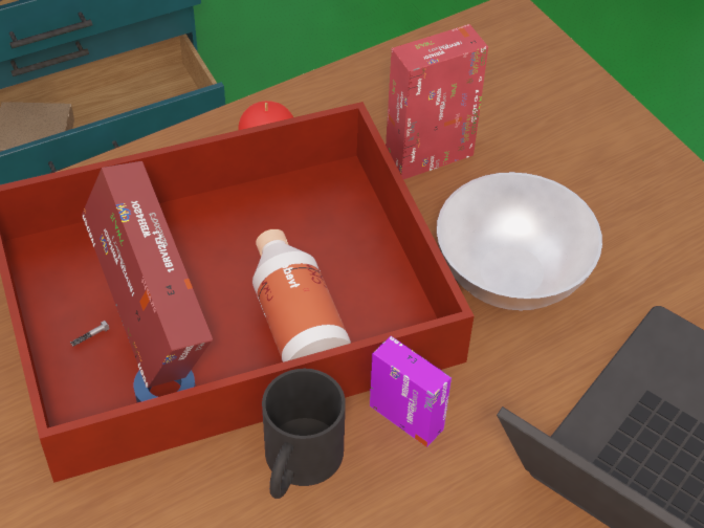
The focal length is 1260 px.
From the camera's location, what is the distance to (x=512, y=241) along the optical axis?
130.9 centimetres

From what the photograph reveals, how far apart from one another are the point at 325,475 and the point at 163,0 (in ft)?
4.391

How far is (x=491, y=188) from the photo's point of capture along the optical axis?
1.296 metres

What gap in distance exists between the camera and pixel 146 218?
113.4 centimetres

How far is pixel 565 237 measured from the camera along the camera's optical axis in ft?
4.231

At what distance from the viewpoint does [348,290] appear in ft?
4.156

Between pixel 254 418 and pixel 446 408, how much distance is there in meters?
0.178

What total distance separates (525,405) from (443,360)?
3.47 inches

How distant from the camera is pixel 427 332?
45.43 inches

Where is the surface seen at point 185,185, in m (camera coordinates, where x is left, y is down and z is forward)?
(0.175, -0.082, 1.329)

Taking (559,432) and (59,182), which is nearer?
(559,432)

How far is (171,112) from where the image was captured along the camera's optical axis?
2333 mm

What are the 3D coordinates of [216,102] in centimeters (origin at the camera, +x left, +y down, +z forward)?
(25.4, -30.4, 236.7)

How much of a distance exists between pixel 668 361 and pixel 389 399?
28.0cm

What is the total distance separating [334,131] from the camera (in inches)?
52.92

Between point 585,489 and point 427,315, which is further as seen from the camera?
point 427,315
